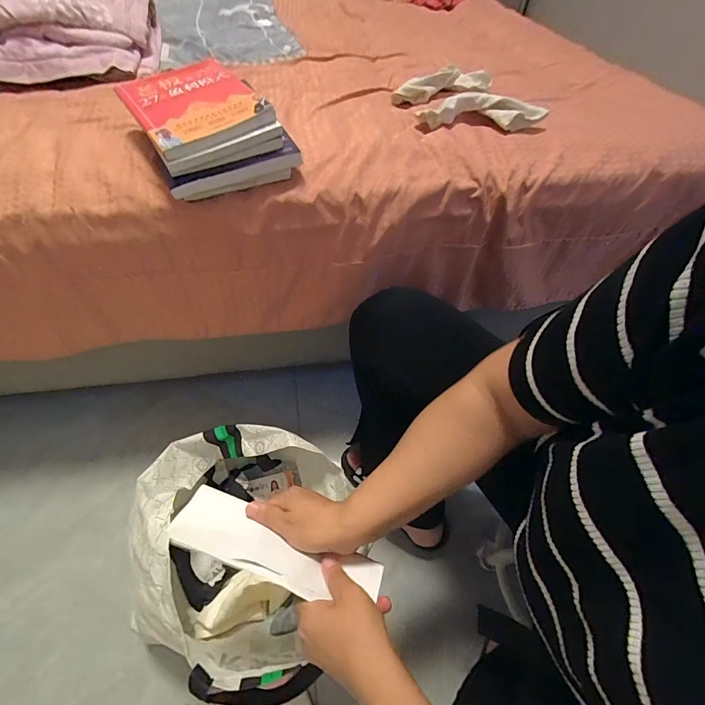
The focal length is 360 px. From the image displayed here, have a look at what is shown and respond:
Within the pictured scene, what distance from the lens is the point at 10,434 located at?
2.607 feet

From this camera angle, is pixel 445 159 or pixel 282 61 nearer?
pixel 445 159

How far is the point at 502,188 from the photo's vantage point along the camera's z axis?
52.2 cm

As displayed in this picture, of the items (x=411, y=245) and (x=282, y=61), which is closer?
(x=411, y=245)

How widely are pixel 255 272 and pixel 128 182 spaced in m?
0.197

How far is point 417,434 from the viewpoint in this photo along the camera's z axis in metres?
0.370

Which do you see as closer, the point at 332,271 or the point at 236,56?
the point at 332,271

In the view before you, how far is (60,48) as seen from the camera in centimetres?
65.0

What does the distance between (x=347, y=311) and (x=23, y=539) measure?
0.735 meters

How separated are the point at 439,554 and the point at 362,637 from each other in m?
0.426

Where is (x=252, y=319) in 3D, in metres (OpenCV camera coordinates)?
(-0.170, -0.056, 0.607)

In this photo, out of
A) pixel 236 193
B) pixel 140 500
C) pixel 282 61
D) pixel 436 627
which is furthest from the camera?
pixel 282 61

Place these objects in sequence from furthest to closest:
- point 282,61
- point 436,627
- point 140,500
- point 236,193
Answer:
point 282,61 > point 436,627 > point 140,500 > point 236,193

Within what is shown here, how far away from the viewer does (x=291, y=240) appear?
0.519 metres

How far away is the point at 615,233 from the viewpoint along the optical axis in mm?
601

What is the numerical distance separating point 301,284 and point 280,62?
0.556 m

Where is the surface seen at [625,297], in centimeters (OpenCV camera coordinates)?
(17.2, -3.5, 23.6)

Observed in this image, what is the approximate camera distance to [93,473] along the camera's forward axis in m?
0.732

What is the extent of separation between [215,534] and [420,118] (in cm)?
63.4

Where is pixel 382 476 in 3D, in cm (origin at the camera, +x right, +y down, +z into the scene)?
(2.9, 12.7, 37.2)

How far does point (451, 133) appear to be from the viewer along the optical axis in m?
0.562

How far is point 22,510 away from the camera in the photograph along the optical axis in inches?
27.26

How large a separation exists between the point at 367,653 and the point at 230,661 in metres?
0.291
